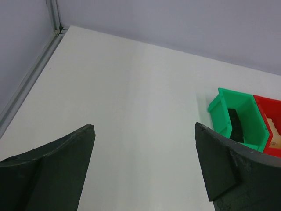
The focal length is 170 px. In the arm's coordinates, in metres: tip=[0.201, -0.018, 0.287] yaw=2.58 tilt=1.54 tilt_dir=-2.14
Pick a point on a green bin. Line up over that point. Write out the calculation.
Green bin: pixel (219, 110)
Where the gripper would land: (115, 193)
Gap right in the image ~ 0.272 m
Gap up in the image ~ 0.219 m
Image right, in the arm's axes = (cos(yaw), sin(yaw)) = (cos(2.58), sin(2.58)) = (-0.846, 0.533)
Image up, in the arm's axes = (-sin(yaw), cos(yaw)) = (-0.533, -0.846)
Move = gap right * image right + gap up * image up = 0.272 * (-0.846, 0.533) + 0.219 * (-0.533, -0.846) = (-0.347, -0.040) m
Goal = tip + move = (0.201, -0.018) + (-0.347, -0.040) = (-0.146, -0.058) m
Distance to move = sqrt((-0.347)**2 + (-0.040)**2) = 0.349 m
Already lined up (within 0.02 m)? 0.349 >= 0.02, so no
